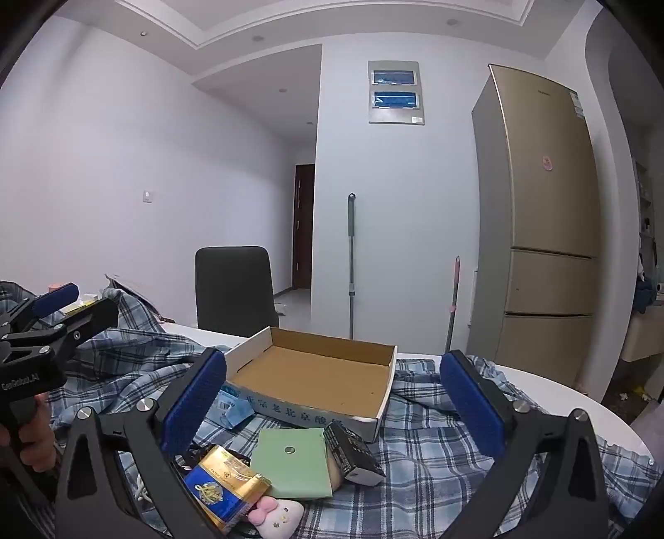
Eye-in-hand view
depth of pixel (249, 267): 1.13 metres
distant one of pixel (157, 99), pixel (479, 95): pixel (157, 99)
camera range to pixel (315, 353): 0.46 metres
